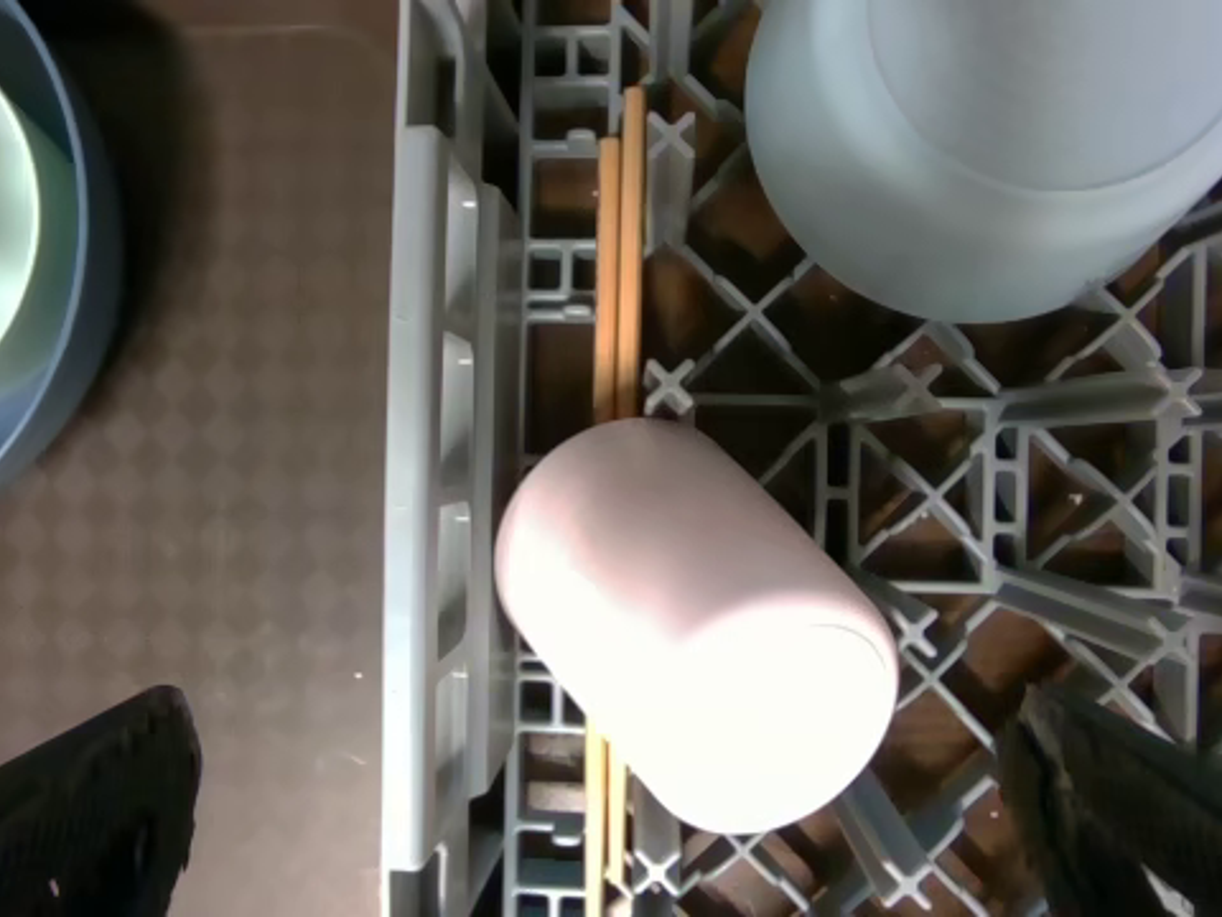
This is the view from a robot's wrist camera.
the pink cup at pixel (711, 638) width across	6 cm.
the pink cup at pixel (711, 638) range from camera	16 cm.
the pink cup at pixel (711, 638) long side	10 cm.
